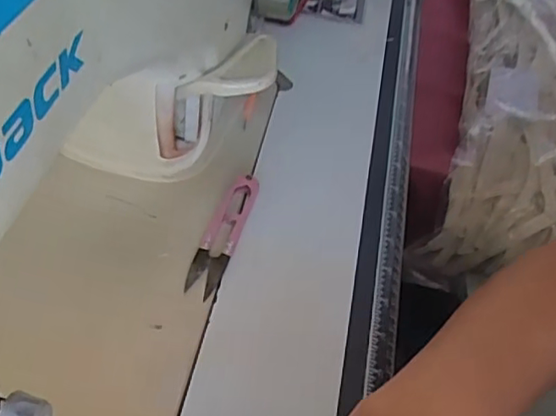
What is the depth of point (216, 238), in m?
0.39
